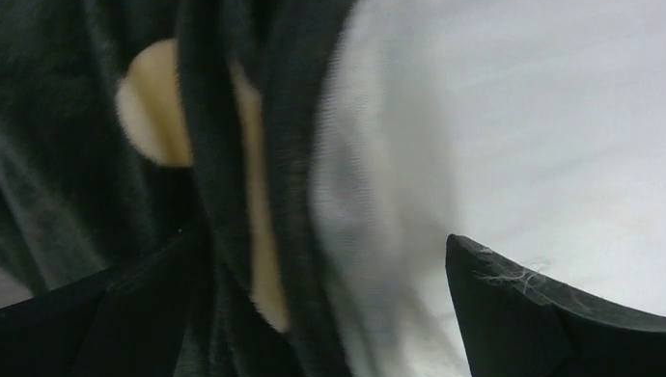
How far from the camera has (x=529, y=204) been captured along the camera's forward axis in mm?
160

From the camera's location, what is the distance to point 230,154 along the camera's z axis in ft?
0.407

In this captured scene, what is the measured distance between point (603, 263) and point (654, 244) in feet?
0.072

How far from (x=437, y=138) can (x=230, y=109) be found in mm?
74

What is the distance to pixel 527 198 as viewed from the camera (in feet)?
0.523

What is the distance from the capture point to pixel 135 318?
99 mm

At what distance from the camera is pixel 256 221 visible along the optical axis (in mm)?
127

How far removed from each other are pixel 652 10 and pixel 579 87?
1.31 inches

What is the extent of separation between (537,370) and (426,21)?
10.8 centimetres

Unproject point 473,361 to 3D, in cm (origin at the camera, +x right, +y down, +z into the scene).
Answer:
(4.1, 5.1, 12.2)

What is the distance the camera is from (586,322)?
0.070 m

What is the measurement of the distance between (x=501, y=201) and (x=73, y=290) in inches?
5.53

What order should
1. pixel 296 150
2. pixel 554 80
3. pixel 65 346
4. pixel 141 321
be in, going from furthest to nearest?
1. pixel 554 80
2. pixel 296 150
3. pixel 141 321
4. pixel 65 346

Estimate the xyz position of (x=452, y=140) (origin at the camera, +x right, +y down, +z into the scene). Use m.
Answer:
(0.043, -0.017, 0.151)

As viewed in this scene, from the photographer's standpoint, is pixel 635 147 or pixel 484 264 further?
pixel 635 147

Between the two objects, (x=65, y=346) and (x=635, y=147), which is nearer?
(x=65, y=346)

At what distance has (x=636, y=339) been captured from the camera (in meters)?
0.059

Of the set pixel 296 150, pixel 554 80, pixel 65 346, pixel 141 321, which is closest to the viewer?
pixel 65 346

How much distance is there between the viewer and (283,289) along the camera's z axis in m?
0.129

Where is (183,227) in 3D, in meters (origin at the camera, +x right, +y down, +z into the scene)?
(-0.053, 0.014, 0.146)

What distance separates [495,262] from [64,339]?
10.0 cm

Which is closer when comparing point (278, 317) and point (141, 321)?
point (141, 321)

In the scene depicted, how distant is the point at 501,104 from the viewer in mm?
150
